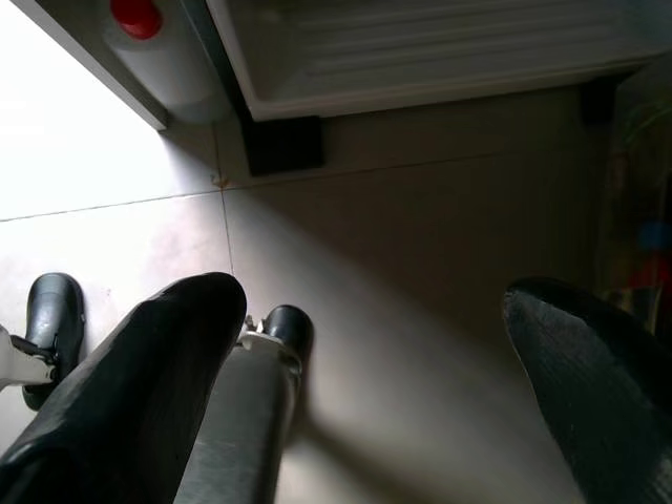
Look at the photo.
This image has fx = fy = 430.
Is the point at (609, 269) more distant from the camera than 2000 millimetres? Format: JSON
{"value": false}
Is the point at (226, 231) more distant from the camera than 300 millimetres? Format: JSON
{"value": true}
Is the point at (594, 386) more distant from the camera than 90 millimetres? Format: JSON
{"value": false}
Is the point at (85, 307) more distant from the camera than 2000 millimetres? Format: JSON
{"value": false}
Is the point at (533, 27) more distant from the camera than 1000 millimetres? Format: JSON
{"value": false}
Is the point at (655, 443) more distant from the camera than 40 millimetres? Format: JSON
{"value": true}
